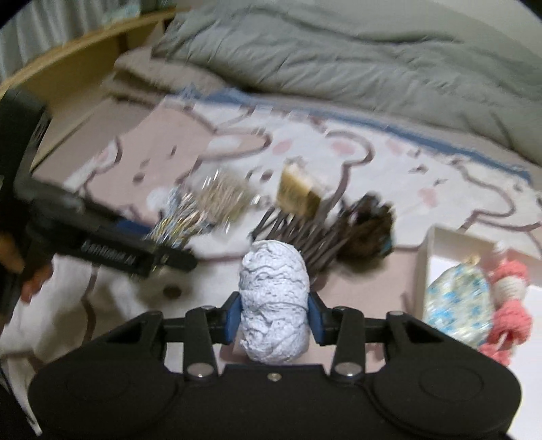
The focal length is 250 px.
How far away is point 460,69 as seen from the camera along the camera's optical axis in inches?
20.38

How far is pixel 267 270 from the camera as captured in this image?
0.127 m

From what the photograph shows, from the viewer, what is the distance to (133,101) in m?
0.669

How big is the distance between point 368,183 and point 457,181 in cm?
18.2

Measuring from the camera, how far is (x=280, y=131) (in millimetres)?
451

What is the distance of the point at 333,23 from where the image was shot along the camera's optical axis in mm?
669

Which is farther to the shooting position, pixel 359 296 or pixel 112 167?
pixel 112 167

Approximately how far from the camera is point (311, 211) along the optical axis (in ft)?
0.941

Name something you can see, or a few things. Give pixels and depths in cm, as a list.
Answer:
- blue-flowered pouch (457, 305): 19.9 cm
- pale blue-white yarn ball (273, 305): 11.8 cm
- white box (451, 250): 25.0 cm

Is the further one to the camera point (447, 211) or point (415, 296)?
point (447, 211)

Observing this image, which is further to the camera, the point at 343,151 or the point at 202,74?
the point at 202,74

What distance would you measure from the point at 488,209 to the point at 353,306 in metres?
0.310

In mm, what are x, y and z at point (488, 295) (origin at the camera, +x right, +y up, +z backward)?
(221, -63, -189)

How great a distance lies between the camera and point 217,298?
25.1 cm

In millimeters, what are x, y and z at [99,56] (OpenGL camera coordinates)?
(-780, 786, -683)

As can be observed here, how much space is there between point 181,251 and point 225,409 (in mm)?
133

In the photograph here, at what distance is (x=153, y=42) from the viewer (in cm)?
77.3

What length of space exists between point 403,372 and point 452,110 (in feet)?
2.358
